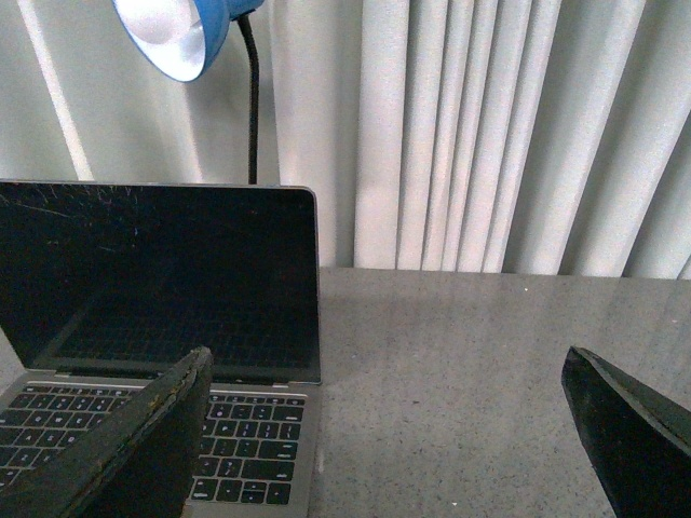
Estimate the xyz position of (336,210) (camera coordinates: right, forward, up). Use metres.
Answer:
(-0.014, 0.612, 0.076)

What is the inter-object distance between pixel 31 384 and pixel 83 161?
28.5 cm

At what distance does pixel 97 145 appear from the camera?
0.55 meters

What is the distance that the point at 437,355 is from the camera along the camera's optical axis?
0.47 m

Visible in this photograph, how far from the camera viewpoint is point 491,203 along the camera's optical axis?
0.56 metres

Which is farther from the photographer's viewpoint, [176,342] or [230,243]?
[176,342]

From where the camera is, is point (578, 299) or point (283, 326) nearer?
point (283, 326)

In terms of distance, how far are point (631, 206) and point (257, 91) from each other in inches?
19.28

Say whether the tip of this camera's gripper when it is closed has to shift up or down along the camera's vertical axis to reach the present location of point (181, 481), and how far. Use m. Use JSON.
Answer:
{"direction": "down", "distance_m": 0.022}

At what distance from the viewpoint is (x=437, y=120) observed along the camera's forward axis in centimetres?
50.6

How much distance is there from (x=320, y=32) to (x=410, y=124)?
0.470 ft

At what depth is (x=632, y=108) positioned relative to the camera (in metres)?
0.51

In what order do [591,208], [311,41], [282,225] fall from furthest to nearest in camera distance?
[591,208] → [311,41] → [282,225]

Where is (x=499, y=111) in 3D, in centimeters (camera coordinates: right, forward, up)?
(17.6, 49.0, 17.5)

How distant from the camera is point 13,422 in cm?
38.4

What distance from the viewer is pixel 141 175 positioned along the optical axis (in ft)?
1.99

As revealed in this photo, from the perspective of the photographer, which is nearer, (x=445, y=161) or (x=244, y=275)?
(x=244, y=275)

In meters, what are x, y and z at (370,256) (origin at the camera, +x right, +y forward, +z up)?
(0.036, 0.626, 0.011)

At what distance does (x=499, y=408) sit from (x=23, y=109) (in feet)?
2.22

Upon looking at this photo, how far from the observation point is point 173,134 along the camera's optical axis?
1.873 ft

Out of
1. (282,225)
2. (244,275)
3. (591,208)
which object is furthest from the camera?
(591,208)

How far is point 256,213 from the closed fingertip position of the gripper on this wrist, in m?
0.24

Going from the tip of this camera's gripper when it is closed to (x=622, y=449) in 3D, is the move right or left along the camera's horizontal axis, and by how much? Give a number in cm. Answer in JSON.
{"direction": "right", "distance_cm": 4.5}

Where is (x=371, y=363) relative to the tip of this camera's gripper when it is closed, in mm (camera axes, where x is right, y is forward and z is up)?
(20, 362, -84)

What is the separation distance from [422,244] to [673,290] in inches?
13.77

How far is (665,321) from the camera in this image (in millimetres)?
529

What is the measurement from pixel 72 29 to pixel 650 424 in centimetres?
61.6
